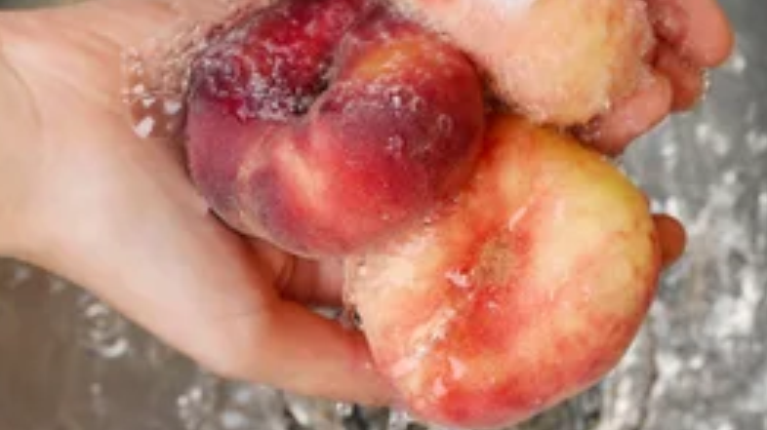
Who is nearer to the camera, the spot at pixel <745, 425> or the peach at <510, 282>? peach at <510, 282>
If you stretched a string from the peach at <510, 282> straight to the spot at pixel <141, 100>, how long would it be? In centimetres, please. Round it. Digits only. 12
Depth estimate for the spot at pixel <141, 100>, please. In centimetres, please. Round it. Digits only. 64
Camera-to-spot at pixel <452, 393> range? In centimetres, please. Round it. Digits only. 59
